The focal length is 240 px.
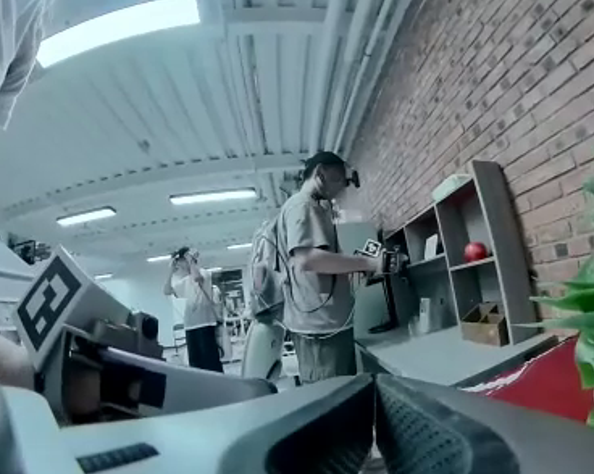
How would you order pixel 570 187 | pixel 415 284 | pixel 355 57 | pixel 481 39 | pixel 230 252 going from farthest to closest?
pixel 230 252 → pixel 355 57 → pixel 415 284 → pixel 481 39 → pixel 570 187

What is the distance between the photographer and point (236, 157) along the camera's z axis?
11.057 feet

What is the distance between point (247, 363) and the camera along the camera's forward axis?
3.440 ft

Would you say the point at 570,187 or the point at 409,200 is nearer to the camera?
the point at 570,187

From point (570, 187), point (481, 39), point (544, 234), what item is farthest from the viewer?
point (481, 39)

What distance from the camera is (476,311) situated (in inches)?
27.71

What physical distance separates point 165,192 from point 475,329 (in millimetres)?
4355

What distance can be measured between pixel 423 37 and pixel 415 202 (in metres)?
0.931

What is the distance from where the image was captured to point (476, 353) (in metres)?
0.517

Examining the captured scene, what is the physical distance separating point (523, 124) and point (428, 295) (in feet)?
3.199

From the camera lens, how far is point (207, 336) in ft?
8.183

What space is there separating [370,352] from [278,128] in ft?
8.818

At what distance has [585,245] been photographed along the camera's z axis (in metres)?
0.339

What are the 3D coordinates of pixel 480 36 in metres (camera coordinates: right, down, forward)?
(0.620, -0.798, 0.606)

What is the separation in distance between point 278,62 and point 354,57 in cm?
78.0

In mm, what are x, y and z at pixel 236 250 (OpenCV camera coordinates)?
(-1159, 254, 4815)

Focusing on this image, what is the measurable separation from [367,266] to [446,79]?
3.051 feet

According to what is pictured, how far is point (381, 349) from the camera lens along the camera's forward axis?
2.927 ft

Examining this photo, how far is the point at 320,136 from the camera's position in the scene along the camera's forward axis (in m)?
2.434

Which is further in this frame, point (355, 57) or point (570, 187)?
point (355, 57)

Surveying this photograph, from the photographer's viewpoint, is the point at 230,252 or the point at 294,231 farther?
the point at 230,252

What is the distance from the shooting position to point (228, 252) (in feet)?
15.819

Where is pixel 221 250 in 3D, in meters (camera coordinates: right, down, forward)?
(-1.444, 0.252, 4.831)
